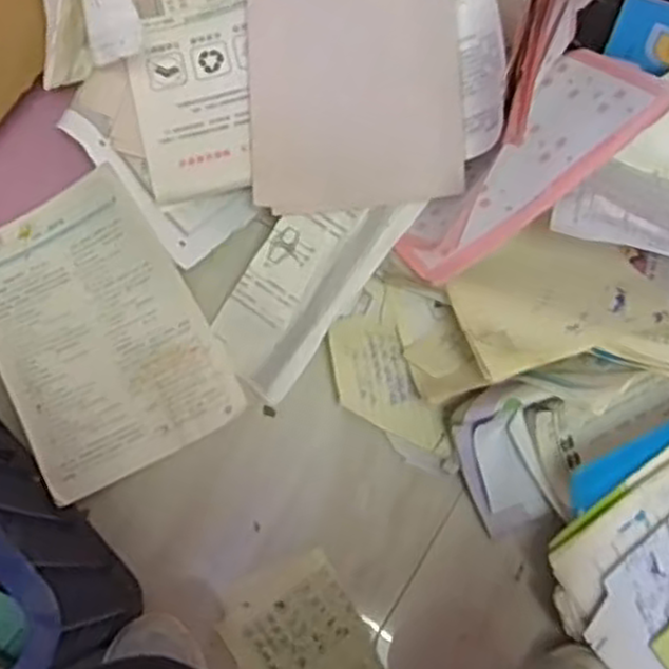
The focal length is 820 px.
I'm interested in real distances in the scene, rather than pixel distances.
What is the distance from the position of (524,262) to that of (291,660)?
1.388 ft

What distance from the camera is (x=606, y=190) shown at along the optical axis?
2.390ft

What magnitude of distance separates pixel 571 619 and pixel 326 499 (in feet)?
0.790

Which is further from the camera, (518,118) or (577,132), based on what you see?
(577,132)

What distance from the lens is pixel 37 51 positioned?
0.783m

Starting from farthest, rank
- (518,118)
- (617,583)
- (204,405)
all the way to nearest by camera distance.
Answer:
(204,405), (617,583), (518,118)

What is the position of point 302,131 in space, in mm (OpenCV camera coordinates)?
(-33, -204, 814)

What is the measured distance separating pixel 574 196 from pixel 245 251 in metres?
0.326

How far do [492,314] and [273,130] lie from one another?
0.288 m

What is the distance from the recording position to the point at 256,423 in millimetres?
806

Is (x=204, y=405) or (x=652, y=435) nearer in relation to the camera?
(x=652, y=435)

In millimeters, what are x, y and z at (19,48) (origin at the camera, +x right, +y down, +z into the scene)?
(-302, -275, 769)

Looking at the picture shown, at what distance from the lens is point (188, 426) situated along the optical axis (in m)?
0.806

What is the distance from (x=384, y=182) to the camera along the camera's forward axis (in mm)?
799

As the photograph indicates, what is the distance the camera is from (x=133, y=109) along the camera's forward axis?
0.821m

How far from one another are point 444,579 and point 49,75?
2.016ft

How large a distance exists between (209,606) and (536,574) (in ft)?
0.998

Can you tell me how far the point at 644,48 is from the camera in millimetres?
818

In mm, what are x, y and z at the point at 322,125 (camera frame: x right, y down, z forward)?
(-12, -210, 812)

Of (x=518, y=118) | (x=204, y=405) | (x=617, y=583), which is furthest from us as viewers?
(x=204, y=405)

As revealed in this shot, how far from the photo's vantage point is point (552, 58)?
0.844 metres

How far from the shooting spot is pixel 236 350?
81.5 centimetres
